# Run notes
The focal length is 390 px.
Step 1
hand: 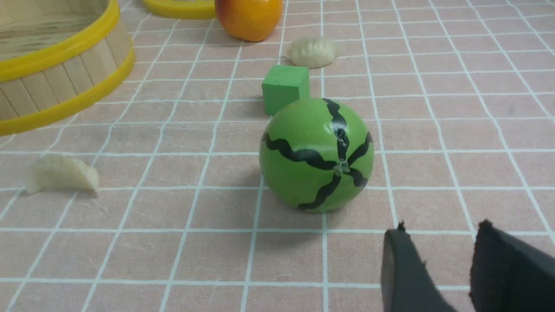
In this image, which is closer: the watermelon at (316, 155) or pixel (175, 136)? watermelon at (316, 155)
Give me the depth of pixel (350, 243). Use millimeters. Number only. 256
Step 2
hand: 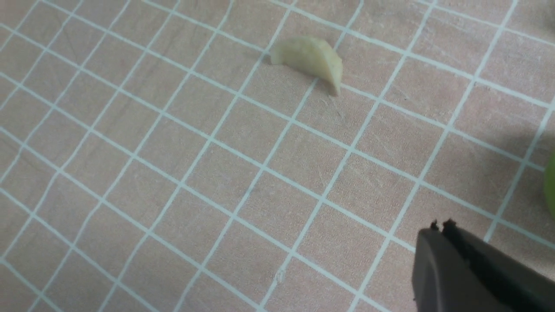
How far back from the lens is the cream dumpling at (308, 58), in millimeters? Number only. 276
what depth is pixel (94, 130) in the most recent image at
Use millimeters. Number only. 325
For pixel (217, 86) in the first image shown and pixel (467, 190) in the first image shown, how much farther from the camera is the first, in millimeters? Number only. 127
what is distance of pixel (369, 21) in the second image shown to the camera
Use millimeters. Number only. 294
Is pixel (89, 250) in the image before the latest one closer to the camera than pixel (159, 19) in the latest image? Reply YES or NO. YES
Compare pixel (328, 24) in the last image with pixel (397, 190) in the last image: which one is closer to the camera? pixel (397, 190) in the last image
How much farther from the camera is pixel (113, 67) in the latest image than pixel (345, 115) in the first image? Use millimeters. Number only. 97
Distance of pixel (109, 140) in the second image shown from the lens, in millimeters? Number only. 318
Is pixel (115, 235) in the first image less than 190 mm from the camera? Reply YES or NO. NO
